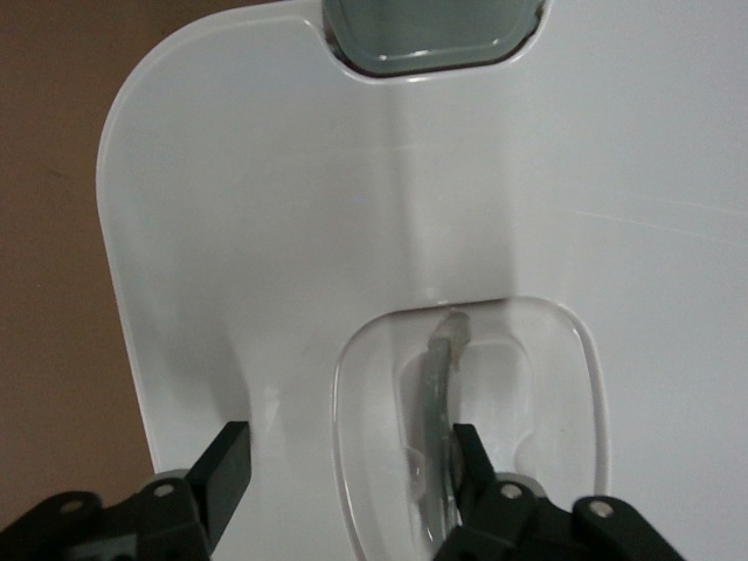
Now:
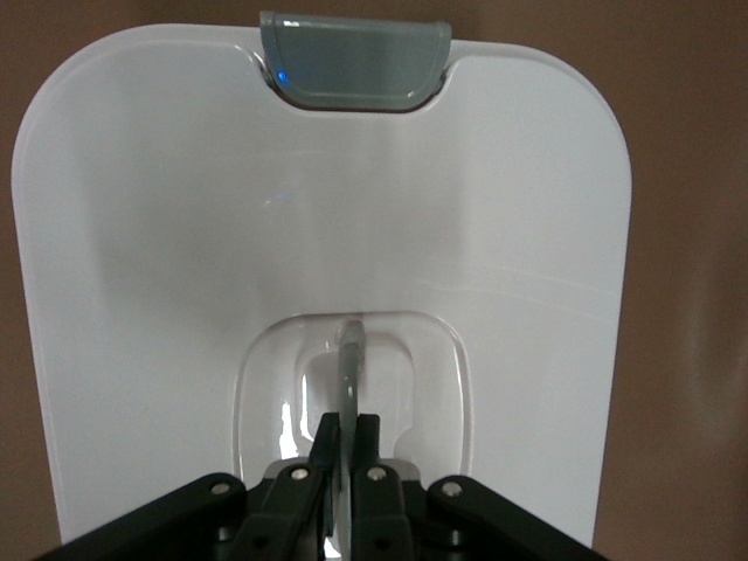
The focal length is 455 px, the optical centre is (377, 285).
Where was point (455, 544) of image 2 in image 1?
on the gripper
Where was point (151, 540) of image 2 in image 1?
on the gripper
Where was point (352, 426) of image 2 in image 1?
on the gripper
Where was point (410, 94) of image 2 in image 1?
moved
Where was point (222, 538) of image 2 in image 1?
on the gripper
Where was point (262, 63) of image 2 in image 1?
moved
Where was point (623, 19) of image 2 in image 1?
out of view
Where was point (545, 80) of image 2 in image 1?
out of view
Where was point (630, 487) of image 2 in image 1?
out of view
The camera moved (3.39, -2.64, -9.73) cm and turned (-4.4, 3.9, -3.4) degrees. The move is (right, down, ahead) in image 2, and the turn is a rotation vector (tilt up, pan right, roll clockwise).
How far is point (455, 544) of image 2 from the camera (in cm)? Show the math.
Match in image 1: it moves with the camera, so can't triangulate
Estimated depth ≈ 10.7 cm
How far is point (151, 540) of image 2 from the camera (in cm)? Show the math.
Match in image 1: it moves with the camera, so can't triangulate
Estimated depth ≈ 9.3 cm
